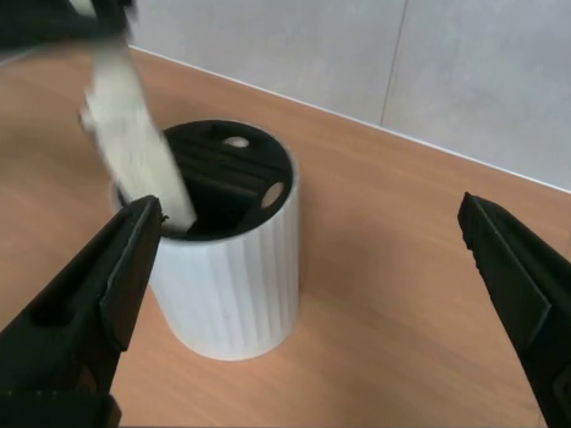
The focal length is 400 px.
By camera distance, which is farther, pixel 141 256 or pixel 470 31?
pixel 470 31

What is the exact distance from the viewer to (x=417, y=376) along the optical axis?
1.352 ft

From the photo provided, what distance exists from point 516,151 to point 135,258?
629mm

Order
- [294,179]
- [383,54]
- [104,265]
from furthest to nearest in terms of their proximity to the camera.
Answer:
[383,54], [294,179], [104,265]

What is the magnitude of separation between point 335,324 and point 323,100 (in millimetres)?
430

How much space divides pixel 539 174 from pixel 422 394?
0.392 meters

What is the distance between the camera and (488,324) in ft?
1.479

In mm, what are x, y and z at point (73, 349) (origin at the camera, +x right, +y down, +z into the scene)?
(-39, 25, 73)

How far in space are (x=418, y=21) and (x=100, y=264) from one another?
581mm

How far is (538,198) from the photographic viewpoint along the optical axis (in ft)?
1.906

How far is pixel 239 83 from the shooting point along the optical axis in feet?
2.664

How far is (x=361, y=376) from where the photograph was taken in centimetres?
41.0

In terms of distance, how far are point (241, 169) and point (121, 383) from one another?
0.253 meters

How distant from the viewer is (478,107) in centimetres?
58.1

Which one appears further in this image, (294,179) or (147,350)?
(147,350)

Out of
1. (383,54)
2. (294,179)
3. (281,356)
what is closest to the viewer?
(294,179)

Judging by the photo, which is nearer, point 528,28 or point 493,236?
point 493,236

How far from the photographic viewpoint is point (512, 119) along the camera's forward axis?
1.862 feet

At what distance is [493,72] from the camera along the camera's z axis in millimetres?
542

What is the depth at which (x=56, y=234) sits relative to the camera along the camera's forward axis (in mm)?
531

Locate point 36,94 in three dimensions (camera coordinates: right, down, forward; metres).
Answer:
(-0.484, -0.232, 0.776)

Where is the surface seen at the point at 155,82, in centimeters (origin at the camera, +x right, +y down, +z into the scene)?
(-26.4, -26.8, 81.8)

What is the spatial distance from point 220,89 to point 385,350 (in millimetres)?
582
